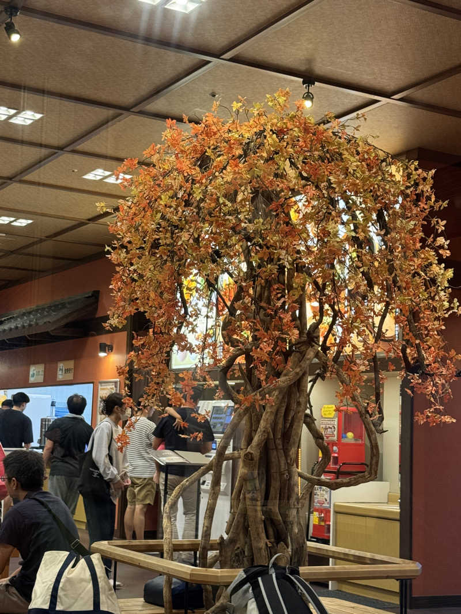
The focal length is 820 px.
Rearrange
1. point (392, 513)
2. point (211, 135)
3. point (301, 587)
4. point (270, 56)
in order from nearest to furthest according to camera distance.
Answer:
point (301, 587)
point (211, 135)
point (270, 56)
point (392, 513)

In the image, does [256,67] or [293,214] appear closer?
[293,214]

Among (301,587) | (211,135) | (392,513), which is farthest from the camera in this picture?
(392,513)

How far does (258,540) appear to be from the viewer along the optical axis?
2.65m

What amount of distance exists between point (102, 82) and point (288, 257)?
93.6 inches

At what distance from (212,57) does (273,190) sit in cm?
174

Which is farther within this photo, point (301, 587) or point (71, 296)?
point (71, 296)

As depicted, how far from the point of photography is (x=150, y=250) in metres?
2.84

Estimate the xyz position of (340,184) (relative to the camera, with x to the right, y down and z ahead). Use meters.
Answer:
(0.36, -0.40, 2.69)

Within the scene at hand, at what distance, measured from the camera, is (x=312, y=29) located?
4027mm

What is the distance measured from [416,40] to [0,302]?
8.28 ft

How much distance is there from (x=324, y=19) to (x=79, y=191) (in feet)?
5.82

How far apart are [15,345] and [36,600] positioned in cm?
187

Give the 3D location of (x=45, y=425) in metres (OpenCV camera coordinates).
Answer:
(-0.98, 0.63, 4.35)

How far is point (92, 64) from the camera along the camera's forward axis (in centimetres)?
439

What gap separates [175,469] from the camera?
161 inches

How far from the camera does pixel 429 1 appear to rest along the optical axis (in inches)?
148

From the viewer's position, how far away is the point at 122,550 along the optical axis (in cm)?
282

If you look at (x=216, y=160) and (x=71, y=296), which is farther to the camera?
(x=71, y=296)

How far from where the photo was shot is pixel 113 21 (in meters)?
3.99

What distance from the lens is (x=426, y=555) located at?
17.5ft

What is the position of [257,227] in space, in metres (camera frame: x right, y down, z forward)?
(0.09, -0.26, 2.69)

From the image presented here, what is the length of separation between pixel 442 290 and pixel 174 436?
5.98 ft
